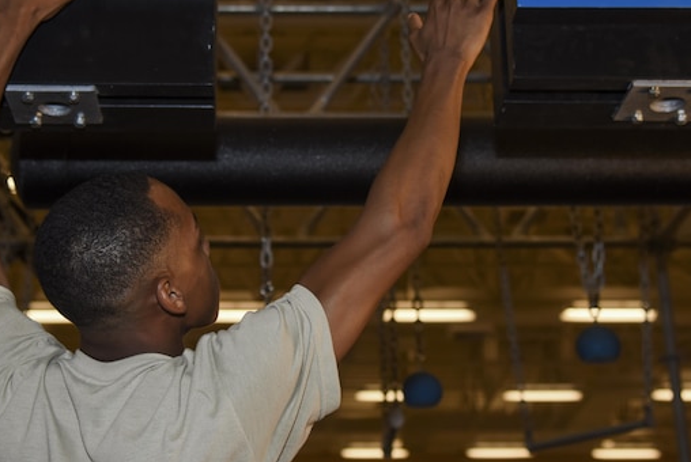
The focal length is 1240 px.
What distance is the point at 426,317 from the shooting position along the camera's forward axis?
12.0 m

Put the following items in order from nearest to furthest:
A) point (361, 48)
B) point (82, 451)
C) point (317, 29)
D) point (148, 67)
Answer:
point (82, 451) → point (148, 67) → point (361, 48) → point (317, 29)

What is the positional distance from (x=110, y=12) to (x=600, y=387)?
1264 cm

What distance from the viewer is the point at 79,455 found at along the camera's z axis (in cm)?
153

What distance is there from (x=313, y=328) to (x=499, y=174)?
1240 millimetres

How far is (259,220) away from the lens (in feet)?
18.9

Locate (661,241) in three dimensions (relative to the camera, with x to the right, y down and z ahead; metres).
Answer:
(1.74, 0.05, 6.85)

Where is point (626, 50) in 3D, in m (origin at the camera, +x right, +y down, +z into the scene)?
(0.47, -0.30, 2.07)

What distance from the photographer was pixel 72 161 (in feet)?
8.51

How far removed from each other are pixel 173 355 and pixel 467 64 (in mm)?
641

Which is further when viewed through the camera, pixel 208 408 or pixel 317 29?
pixel 317 29

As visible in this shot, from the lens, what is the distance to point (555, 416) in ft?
49.3

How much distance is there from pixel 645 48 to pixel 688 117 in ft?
0.55

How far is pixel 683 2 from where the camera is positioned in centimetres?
208

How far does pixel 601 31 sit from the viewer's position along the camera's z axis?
2.08 m

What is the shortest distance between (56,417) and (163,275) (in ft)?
0.78

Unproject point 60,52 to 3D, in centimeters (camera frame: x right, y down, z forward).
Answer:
(-47, -30, 203)

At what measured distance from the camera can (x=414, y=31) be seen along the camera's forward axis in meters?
2.02

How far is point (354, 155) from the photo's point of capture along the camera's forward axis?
8.94ft

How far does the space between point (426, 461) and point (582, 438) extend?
1114 cm

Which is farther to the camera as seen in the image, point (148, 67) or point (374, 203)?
point (148, 67)

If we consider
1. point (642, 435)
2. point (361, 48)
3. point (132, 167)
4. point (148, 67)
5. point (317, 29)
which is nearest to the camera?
point (148, 67)

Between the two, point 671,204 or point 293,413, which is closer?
point 293,413
